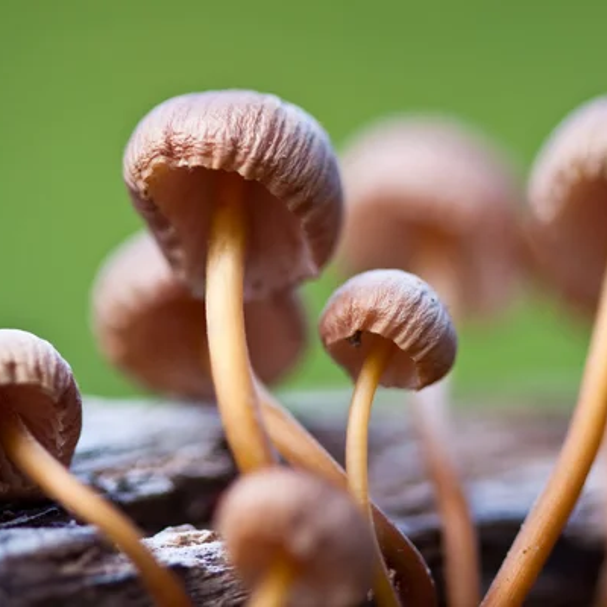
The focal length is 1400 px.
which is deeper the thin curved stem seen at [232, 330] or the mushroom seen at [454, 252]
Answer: The mushroom
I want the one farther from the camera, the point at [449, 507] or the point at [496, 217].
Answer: The point at [496, 217]
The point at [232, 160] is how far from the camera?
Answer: 9.8 cm
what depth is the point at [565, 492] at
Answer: 10.7 cm
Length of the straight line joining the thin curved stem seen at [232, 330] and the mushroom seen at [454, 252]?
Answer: 5.9 cm
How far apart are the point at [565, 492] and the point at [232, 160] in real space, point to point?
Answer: 3.6 cm
